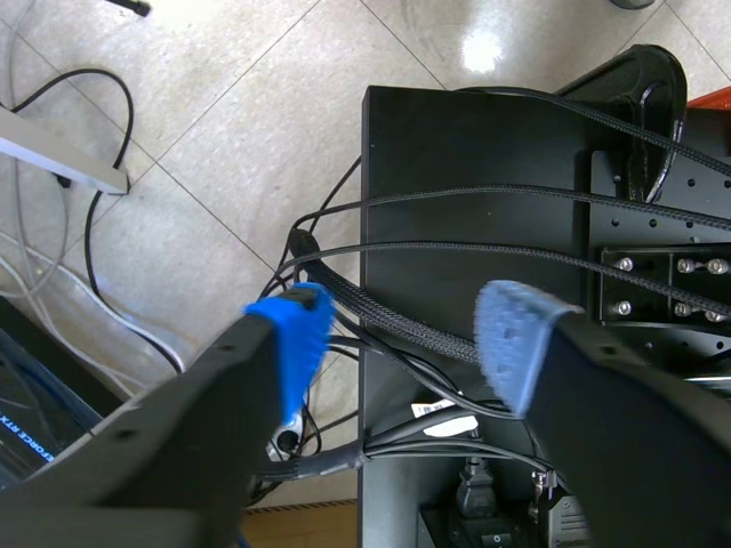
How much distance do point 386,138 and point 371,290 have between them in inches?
4.01

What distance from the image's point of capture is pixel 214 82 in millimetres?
745

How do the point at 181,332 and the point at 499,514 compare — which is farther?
the point at 181,332

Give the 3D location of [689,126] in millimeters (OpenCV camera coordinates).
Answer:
(233, -114, 323)

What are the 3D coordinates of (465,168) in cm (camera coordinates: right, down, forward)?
(6.6, -7.9, 30.8)

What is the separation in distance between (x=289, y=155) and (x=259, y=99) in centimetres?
10.5

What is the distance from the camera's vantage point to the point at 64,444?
2.190 ft

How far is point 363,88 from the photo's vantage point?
77.9cm

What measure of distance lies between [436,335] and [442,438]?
0.227 ft

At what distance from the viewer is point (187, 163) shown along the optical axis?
29.44 inches

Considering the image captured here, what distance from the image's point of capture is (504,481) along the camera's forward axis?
0.325m

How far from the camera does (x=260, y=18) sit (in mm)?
748

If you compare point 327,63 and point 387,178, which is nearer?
point 387,178

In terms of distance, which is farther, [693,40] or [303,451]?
[693,40]

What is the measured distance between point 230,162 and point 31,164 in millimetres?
313

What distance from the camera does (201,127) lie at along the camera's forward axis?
74.7cm

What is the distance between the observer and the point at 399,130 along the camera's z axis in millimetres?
299
